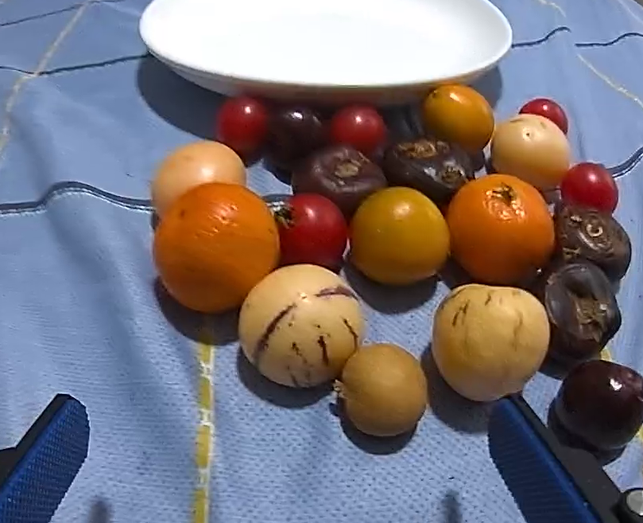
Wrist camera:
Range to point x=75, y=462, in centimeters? 9.5 cm
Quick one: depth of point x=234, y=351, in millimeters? 170 mm
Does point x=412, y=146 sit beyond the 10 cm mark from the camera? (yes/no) yes
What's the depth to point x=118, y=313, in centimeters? 17.5 cm
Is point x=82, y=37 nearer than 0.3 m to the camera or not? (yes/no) no
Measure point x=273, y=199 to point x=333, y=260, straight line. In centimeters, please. 5.6 cm
